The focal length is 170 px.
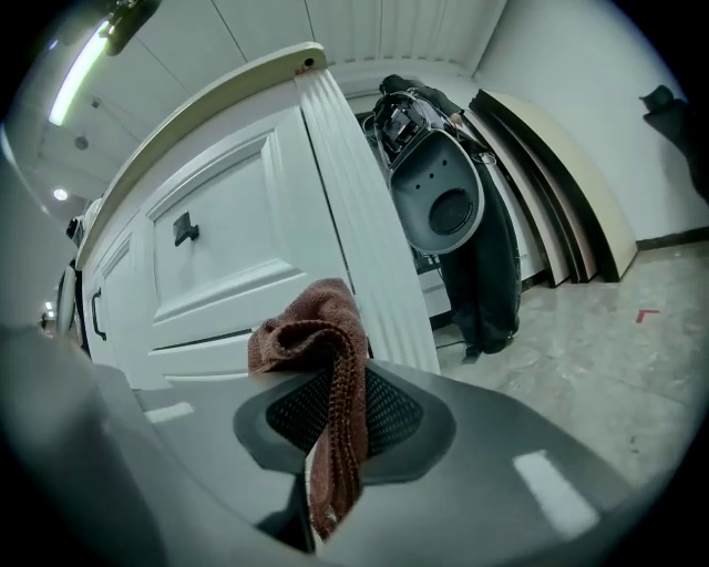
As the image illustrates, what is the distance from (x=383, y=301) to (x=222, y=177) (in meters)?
0.21

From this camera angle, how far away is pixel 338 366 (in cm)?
9.3

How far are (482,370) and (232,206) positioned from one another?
81.6 centimetres

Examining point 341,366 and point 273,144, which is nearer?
point 341,366

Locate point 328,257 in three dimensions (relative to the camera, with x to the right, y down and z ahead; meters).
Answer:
(-0.020, -0.016, 0.129)

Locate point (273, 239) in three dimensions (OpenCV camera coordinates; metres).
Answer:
(-0.070, -0.033, 0.135)

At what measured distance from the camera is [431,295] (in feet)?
3.44

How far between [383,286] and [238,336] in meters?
0.14

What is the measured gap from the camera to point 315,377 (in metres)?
0.08

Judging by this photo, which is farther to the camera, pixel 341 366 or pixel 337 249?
pixel 337 249

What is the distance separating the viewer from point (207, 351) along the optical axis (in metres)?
0.13

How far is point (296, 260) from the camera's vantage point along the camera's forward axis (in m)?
0.13

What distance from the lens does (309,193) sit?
0.13 m

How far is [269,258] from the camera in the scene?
13.4 centimetres

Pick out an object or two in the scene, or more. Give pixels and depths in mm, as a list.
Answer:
- cloth [322,343]: 88 mm

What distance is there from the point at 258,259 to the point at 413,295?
5.27 inches

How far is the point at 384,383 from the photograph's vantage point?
0.08 metres
